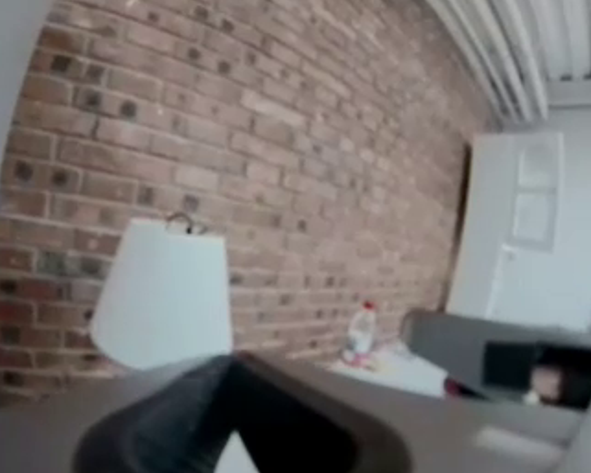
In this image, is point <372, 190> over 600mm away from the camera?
yes

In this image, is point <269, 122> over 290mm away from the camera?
yes

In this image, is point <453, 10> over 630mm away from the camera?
yes

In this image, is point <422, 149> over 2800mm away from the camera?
no

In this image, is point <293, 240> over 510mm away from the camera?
yes

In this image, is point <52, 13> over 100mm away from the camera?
yes

